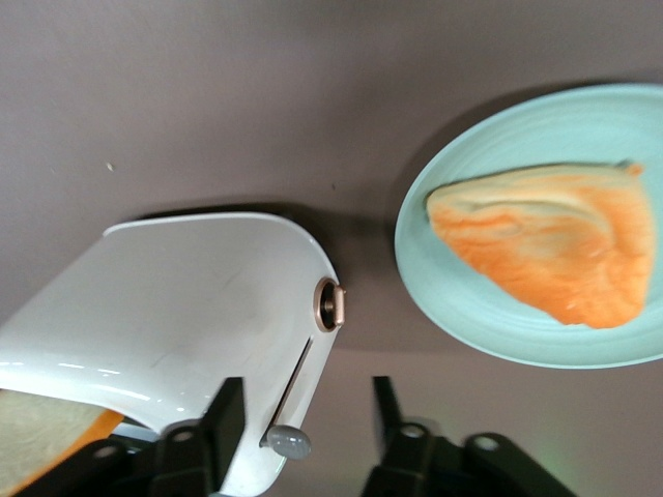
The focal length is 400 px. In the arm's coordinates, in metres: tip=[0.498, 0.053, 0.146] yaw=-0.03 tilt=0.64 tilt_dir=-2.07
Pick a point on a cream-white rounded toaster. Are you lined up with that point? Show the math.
Cream-white rounded toaster: at (185, 311)
Going straight down, the gripper lands at: (393, 190)
Offset right in the picture ≈ -0.092 m
Offset up in the picture ≈ -0.029 m
Picture right, in the arm's axes = (cos(yaw), sin(yaw)) = (cos(-0.03), sin(-0.03)) = (1.000, -0.030)
Picture up, in the arm's axes = (-sin(yaw), cos(yaw)) = (0.030, 1.000)
Move = offset right * picture right + offset up * picture up = -0.092 * (1.000, -0.030) + (-0.029) * (0.030, 1.000) = (-0.093, -0.026) m
Goal = tip + move = (0.498, 0.053) + (-0.093, -0.026) = (0.405, 0.027) m
Distance to move = sqrt((-0.093)^2 + (-0.026)^2) = 0.097 m
Lined up (within 0.02 m)? 0.097 >= 0.02, so no
